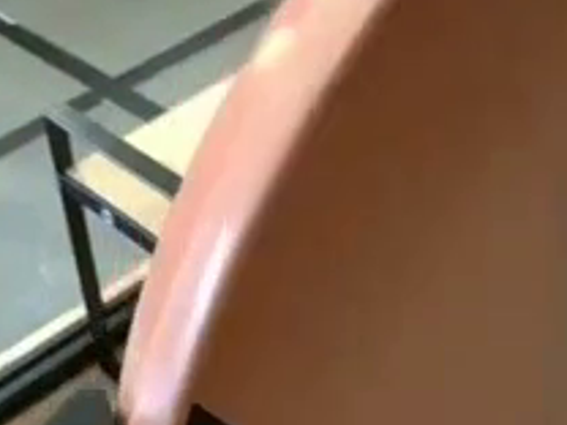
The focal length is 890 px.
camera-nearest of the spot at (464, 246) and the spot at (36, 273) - The spot at (464, 246).
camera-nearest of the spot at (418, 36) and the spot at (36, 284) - The spot at (418, 36).
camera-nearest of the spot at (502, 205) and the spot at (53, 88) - The spot at (502, 205).
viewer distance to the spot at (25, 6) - 2.71 m.
